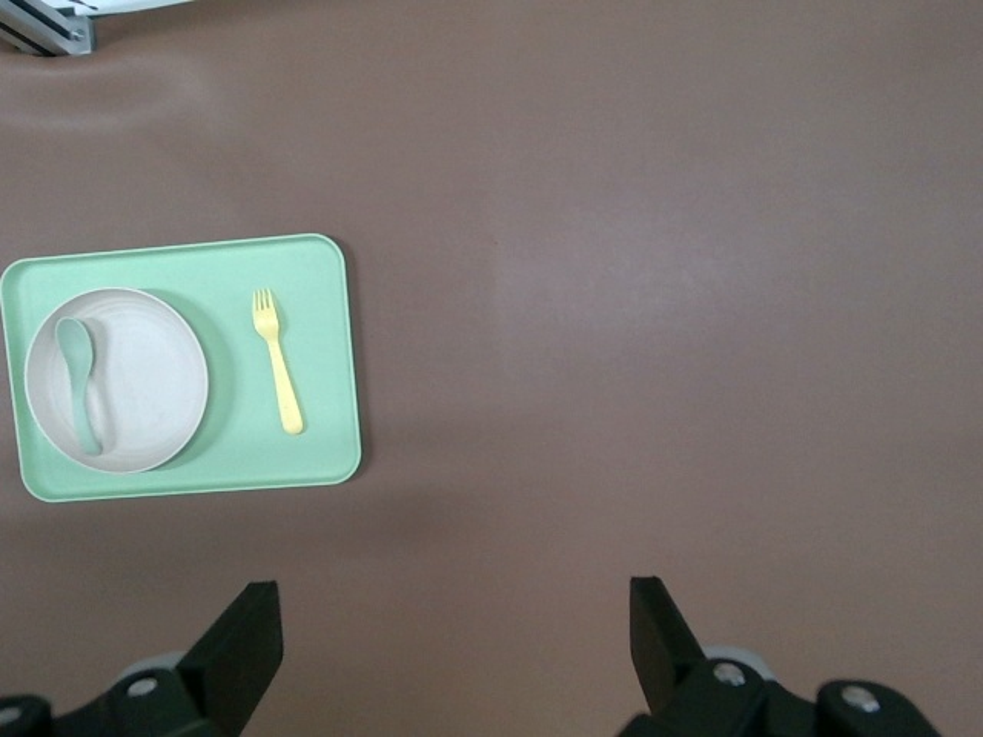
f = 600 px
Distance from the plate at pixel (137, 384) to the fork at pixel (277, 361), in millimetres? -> 158 mm.
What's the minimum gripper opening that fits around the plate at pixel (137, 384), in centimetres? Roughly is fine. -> 19 cm.
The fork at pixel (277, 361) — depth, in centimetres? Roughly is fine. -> 63 cm.
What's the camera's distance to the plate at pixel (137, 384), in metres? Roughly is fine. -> 0.64 m.
